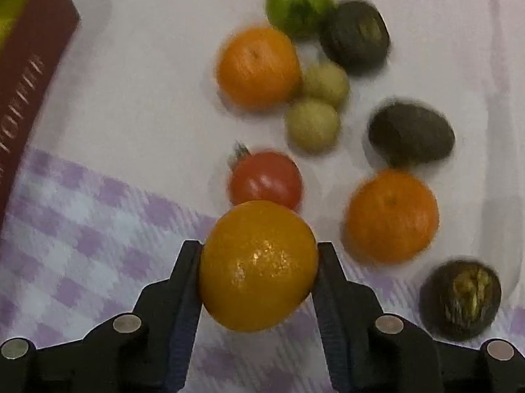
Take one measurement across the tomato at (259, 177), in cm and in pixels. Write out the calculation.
Physical span ≈ 2.9 cm
Opposite edges: (229, 175), (302, 182)
Span in the image = sqrt((302 - 229)^2 + (182 - 175)^2) = 73 px
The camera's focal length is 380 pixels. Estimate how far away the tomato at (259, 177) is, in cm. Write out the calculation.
Distance from the camera = focal length * physical span / span in the image = 380 * 2.9 / 73 = 15.1 cm
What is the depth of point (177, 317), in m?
0.083
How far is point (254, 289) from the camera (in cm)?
9.7
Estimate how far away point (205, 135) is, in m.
0.185
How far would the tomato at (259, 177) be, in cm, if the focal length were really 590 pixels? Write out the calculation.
Distance from the camera = focal length * physical span / span in the image = 590 * 2.9 / 73 = 23.4 cm
